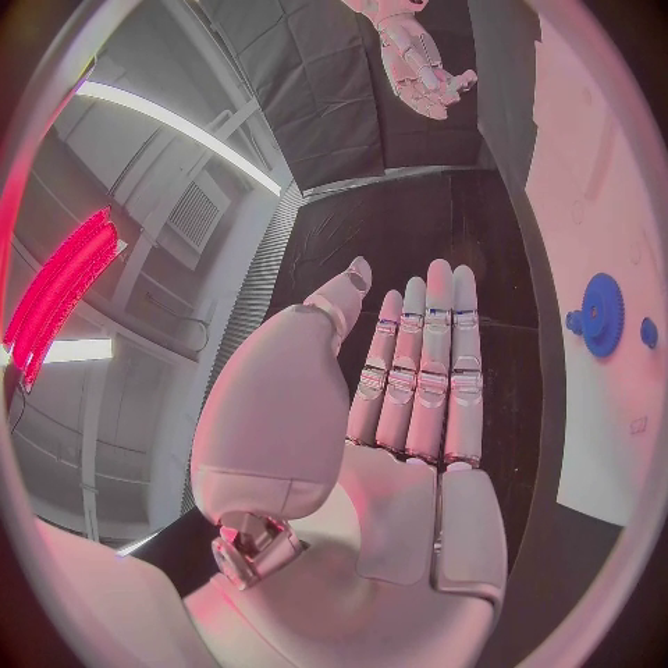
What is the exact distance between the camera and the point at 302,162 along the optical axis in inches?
46.07

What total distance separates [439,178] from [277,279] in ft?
3.996

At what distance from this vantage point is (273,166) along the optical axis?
223.1 centimetres

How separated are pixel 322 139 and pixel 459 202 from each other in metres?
0.936

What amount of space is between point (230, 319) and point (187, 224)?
104.6cm

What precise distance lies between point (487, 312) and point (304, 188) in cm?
146.1

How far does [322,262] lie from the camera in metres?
1.099

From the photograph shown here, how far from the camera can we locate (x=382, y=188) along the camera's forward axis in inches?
44.09

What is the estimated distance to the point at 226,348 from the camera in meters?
1.250

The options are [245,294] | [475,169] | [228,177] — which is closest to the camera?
[475,169]

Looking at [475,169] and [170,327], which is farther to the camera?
[170,327]

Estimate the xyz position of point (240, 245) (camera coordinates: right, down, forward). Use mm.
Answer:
(-992, -733, 1691)

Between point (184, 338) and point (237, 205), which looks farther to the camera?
point (237, 205)

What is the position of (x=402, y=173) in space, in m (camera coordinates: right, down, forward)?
(0.465, -0.919, 1.101)

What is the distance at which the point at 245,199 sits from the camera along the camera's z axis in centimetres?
206.5

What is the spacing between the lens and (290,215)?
1493 millimetres

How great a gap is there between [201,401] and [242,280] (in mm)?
856

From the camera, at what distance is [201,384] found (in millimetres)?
1240

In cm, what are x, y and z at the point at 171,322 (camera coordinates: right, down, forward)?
(-166.1, -10.5, 145.7)

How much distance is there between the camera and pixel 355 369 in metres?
0.767

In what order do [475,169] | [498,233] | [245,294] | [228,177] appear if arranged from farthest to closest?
1. [228,177]
2. [245,294]
3. [475,169]
4. [498,233]

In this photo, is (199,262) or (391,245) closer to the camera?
(391,245)

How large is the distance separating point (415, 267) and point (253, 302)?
1.071 meters
